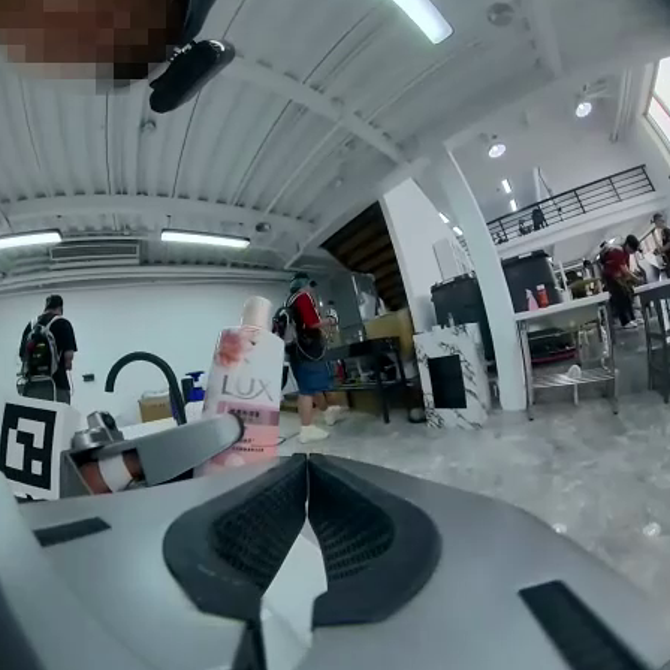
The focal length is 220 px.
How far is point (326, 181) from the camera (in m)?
2.464
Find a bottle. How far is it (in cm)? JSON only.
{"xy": [246, 373], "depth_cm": 17.9}
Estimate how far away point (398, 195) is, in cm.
279.1
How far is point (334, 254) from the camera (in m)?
3.904
